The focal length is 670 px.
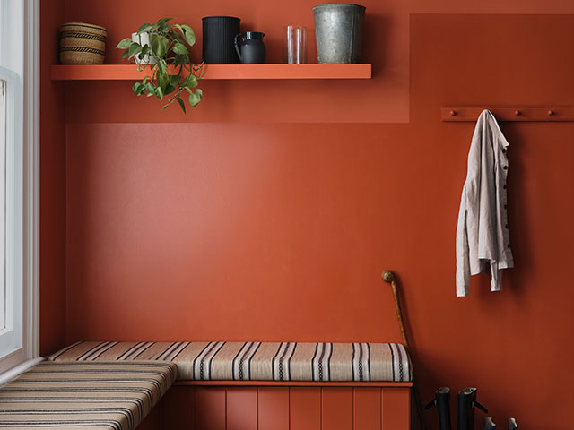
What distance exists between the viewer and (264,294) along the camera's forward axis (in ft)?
10.4

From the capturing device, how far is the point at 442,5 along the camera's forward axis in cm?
311

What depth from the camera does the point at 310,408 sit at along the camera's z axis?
111 inches

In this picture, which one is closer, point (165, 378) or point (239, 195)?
point (165, 378)

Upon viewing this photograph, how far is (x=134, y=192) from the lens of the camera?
10.5 ft

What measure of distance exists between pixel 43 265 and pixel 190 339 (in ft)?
2.48

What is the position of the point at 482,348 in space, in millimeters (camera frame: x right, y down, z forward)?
(904, 621, 3115)

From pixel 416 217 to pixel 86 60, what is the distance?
1667 millimetres

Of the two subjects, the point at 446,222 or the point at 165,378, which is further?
the point at 446,222

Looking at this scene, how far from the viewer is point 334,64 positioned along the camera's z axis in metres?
2.92

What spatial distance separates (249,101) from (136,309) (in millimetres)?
1124

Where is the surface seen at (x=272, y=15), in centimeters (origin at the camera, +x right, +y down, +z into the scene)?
(-7, -93, 314)

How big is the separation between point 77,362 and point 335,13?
1.86 meters

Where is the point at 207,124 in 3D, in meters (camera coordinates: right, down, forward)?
(-0.37, -0.43, 3.17)

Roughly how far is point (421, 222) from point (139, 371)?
1420 millimetres

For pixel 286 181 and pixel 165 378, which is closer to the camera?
pixel 165 378

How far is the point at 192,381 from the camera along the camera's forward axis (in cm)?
282

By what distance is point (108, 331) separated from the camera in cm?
321

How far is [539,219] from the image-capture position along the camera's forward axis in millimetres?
3096

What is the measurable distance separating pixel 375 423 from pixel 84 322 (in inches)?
56.8

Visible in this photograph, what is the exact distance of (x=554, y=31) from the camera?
10.1 ft
